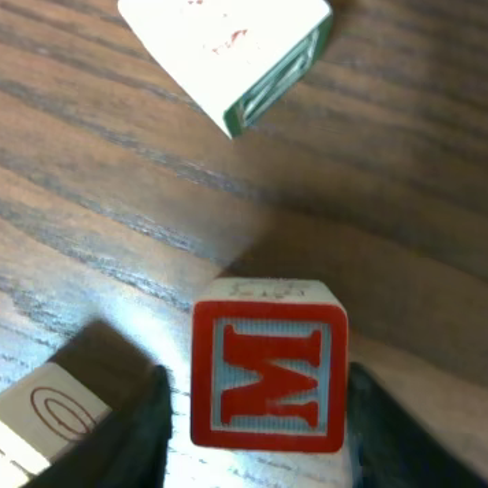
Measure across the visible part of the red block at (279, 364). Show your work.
Actual span ≈ 2.9 cm
Edges: (192, 362), (347, 367)
Span in pixels = √((347 − 192)² + (367 − 362)²) = 155 px
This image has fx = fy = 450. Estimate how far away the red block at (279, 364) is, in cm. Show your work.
Depth = focal length × actual span ÷ span in pixels = 450 × 2.9 ÷ 155 = 8.4 cm
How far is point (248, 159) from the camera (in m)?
0.114
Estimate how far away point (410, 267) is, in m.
0.114
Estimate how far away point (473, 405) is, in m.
0.115
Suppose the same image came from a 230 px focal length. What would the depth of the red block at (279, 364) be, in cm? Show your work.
Depth = focal length × actual span ÷ span in pixels = 230 × 2.9 ÷ 155 = 4.3 cm
